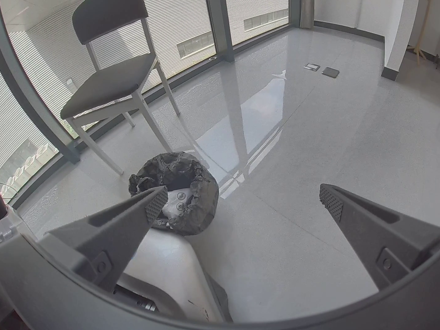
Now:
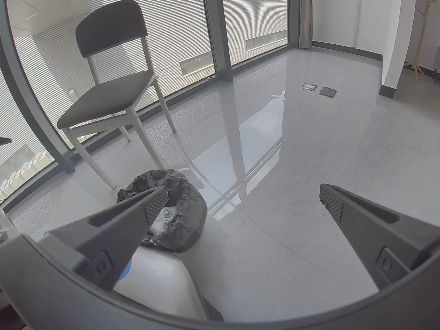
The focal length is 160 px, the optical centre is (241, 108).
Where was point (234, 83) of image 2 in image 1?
[235, 64]
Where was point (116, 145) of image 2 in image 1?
[119, 131]
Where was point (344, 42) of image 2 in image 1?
[346, 23]
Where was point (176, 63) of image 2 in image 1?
[174, 46]
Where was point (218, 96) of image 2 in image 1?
[220, 77]
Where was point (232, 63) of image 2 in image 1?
[233, 43]
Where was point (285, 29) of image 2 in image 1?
[285, 8]
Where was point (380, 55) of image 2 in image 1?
[382, 37]
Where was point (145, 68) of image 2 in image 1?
[146, 50]
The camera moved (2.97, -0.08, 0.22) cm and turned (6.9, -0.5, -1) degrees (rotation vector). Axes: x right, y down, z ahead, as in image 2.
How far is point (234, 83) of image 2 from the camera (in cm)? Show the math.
Match in image 1: (235, 64)
Lens distortion: small
Corrected for the turn = (235, 64) rotated by (-6.9, 0.5, 1) degrees = (237, 84)
Shift in x = 237 - 234 = 3 px, too small to triangulate
Estimated depth ≈ 147.2 cm
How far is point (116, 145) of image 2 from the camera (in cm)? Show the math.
Match in image 1: (119, 131)
Lens distortion: too large to triangulate
Estimated depth ≈ 89.7 cm
